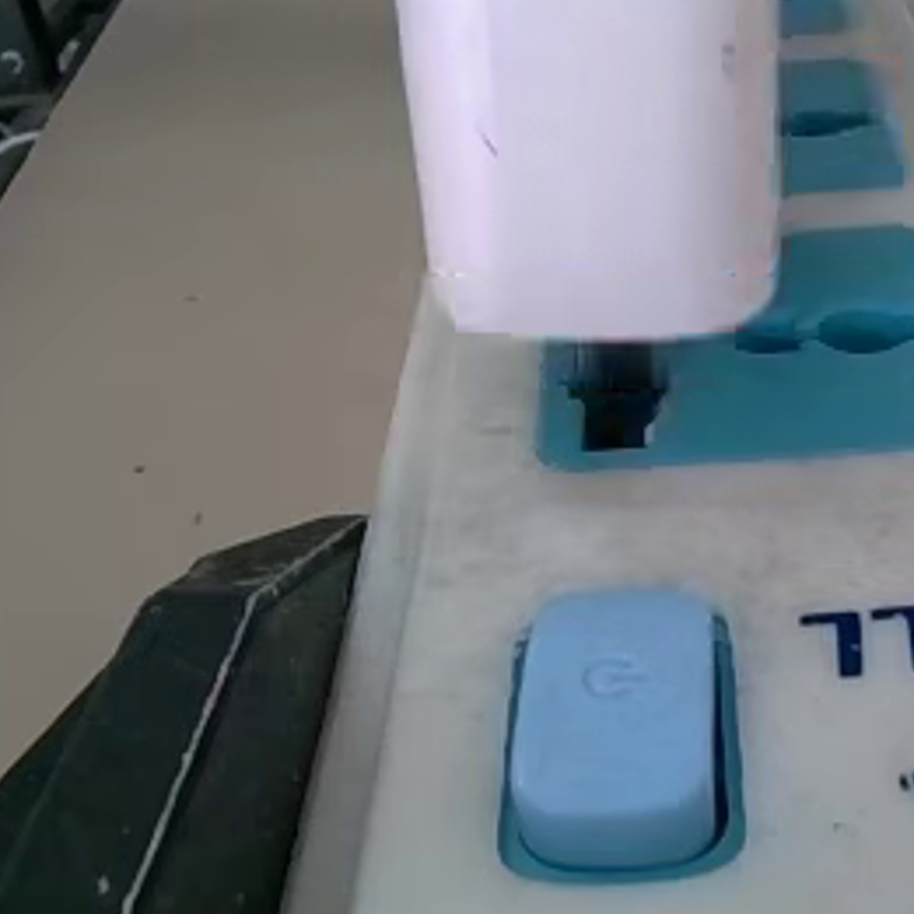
Q1. Find the depth of the light-blue switch at (614, 740).
A1. Somewhere near 72 mm.

Q2. Let's figure out how wide the light-blue switch at (614, 740) is.
A2. The light-blue switch at (614, 740): about 11 mm.

